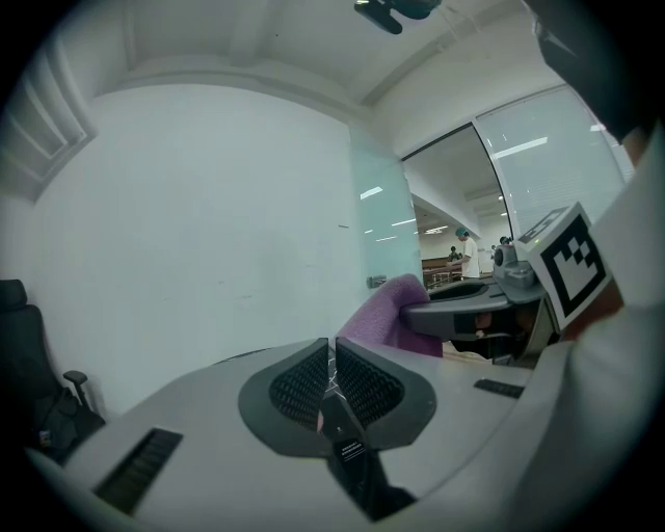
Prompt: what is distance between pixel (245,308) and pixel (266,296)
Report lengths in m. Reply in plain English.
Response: The distance of pixel (245,308) from pixel (266,296) is about 0.118 m.

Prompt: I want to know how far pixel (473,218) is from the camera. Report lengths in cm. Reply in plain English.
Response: From the viewpoint of this photo, pixel (473,218) is 361.2 cm away.

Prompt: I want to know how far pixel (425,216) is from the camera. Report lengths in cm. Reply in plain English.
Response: Seen from the camera, pixel (425,216) lies at a depth of 376.2 cm.

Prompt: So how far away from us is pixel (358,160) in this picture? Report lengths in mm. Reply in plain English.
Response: Pixel (358,160) lies at roughly 1178 mm from the camera.

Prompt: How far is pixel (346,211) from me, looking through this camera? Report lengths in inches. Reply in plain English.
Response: Measured from the camera, pixel (346,211) is 42.4 in away.

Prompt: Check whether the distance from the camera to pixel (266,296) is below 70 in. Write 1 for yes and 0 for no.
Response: 1

